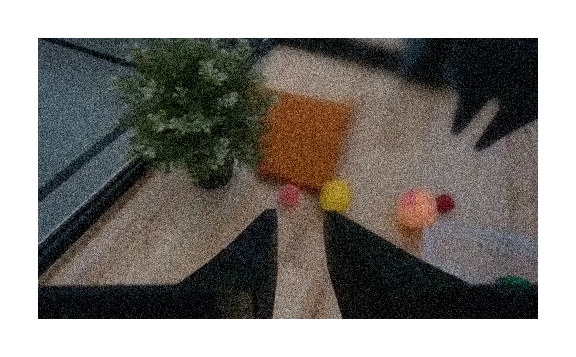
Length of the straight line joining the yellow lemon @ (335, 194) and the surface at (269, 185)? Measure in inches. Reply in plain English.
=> ~4.2 inches
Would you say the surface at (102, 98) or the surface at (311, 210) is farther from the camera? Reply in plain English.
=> The surface at (102, 98) is the more distant one.
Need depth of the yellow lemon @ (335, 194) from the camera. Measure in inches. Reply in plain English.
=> Approximately 16.5 inches.
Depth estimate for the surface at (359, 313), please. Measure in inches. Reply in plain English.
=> Looks like 3.0 inches.
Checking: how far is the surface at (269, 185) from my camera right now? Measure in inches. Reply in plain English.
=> 18.4 inches, roughly.
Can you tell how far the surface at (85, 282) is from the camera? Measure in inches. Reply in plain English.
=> Somewhere near 13.9 inches.
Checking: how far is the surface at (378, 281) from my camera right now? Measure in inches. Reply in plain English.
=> 2.6 inches.
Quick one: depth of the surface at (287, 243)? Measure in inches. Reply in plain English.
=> Maybe 16.0 inches.
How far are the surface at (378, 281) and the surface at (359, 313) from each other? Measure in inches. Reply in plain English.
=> About 0.6 inches.
